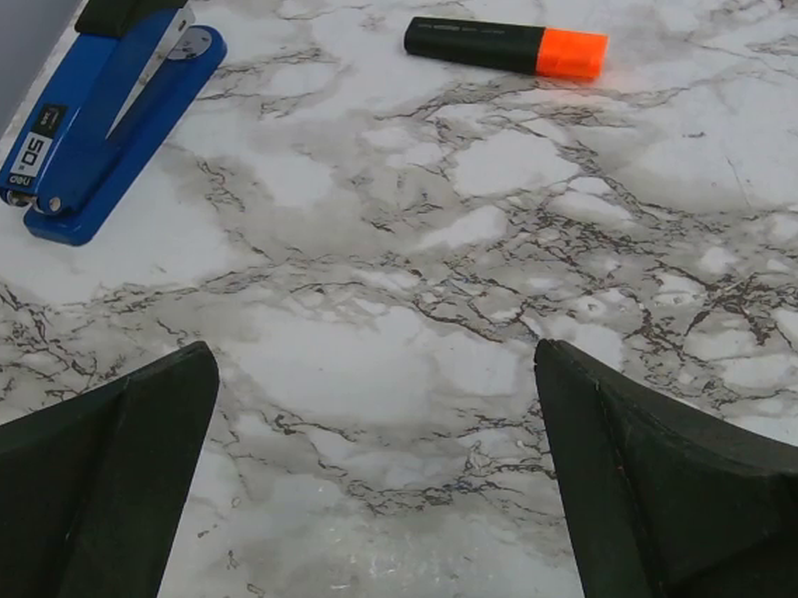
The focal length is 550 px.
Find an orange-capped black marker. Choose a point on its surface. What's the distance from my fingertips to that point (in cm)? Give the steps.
Where the fingertips would meet: pixel (375, 353), depth ≈ 14.9 cm
Orange-capped black marker: pixel (506, 47), depth ≈ 28.3 cm
Ahead = object depth − fingertip depth = 28.3 − 14.9 = 13.4 cm
Right of the fingertips ≈ 6.1 cm
Down from the fingertips ≈ -14.2 cm
Total distance = √(ahead² + right² + down²) = √(13.4² + 6.1² + (-14.2)²) = 20.5 cm
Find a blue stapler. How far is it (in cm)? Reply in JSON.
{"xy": [110, 89], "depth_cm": 24.7}
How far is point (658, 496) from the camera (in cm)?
8.2
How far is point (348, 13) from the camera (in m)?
0.33
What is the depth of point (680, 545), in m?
0.07
